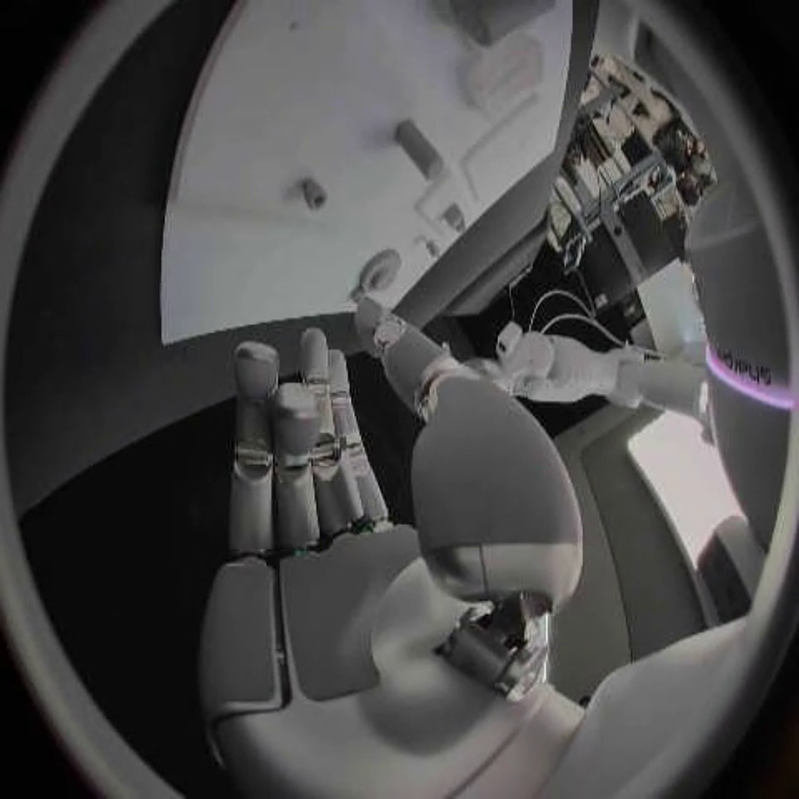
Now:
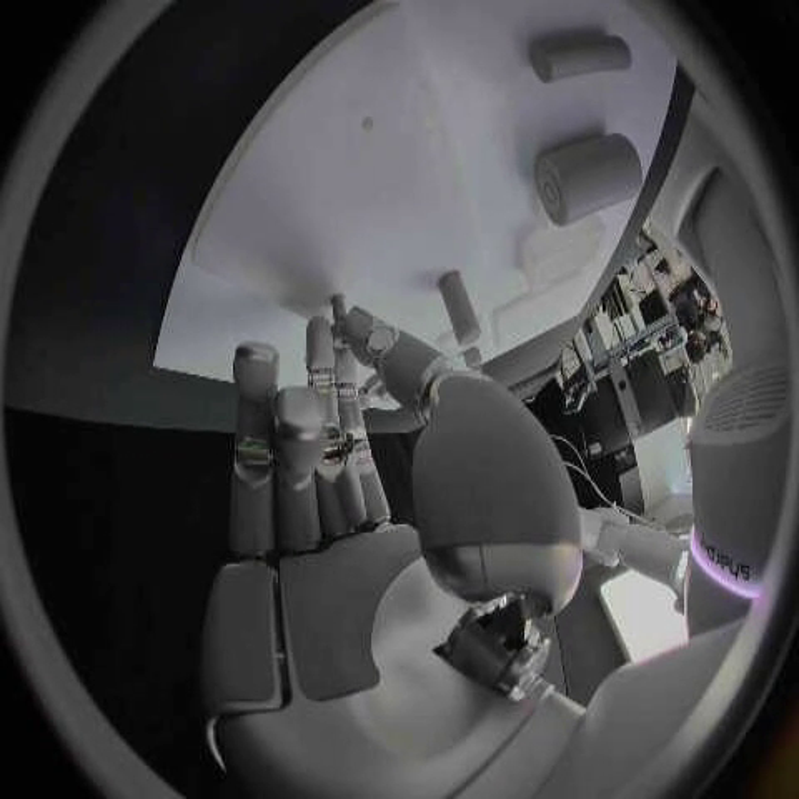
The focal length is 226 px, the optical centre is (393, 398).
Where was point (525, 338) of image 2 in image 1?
[503, 188]
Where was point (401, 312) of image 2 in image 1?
[369, 177]
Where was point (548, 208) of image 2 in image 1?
[475, 36]
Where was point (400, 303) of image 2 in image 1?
[365, 168]
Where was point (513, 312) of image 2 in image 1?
[481, 156]
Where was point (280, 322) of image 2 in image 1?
[261, 229]
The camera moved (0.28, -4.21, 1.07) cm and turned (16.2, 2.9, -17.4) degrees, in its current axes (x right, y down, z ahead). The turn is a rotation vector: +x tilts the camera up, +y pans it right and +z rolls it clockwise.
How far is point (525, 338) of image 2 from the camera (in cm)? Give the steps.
Match in image 1: (503, 188)
Lens distortion: too large to triangulate
Depth ≈ 33.4 cm
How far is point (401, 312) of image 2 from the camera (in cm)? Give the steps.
Match in image 1: (369, 177)
Lens distortion: too large to triangulate
Depth ≈ 16.8 cm
